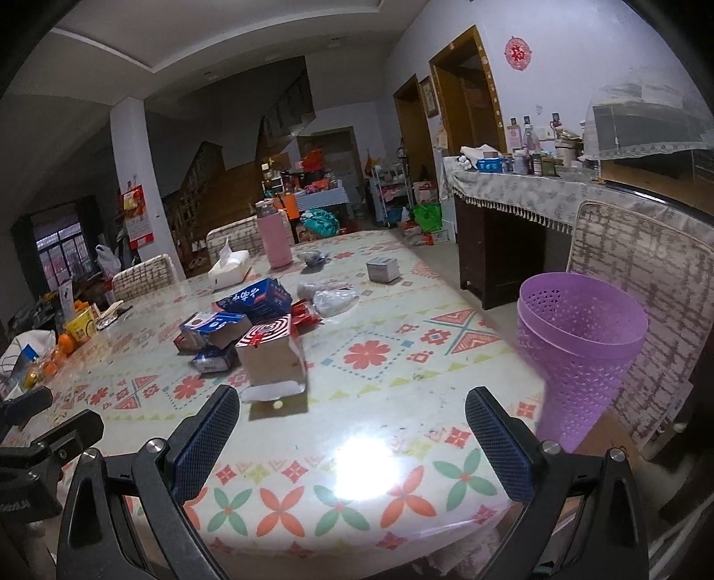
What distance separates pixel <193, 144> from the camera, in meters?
3.804 m

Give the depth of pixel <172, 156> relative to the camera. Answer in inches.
140.4 in

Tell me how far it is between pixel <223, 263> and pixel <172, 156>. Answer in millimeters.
4862 mm

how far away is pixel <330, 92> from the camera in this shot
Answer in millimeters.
3737 mm

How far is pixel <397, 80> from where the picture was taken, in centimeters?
290.2 cm

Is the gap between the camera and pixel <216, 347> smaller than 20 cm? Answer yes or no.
no

